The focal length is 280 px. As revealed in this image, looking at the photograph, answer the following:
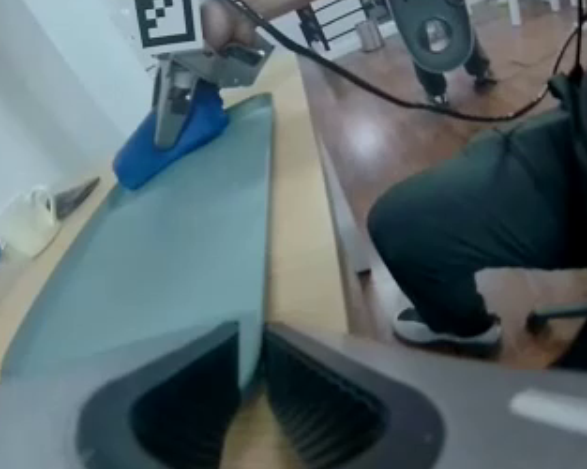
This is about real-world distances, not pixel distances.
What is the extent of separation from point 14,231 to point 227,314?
15.93 inches

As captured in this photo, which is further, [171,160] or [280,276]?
[171,160]

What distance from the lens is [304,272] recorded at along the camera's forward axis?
0.137m

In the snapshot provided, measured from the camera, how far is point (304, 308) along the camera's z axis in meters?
0.126

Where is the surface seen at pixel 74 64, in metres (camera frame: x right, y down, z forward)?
(-0.808, -0.620, 0.721)

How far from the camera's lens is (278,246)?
15.5 centimetres

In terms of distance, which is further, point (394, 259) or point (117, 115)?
point (117, 115)

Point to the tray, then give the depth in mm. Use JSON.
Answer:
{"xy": [160, 256], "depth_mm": 184}

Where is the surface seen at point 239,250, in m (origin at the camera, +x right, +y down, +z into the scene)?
(-0.030, 0.010, 0.159)

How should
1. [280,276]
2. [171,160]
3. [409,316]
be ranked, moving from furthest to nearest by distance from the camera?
[409,316] → [171,160] → [280,276]

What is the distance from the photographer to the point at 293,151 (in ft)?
0.717

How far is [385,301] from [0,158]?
1.369 m

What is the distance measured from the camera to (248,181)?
203 mm

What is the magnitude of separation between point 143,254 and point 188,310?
3.10 inches

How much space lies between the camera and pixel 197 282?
0.155 m

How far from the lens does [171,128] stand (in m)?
0.277

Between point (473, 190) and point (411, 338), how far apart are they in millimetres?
549

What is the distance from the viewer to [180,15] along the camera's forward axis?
18.3 centimetres
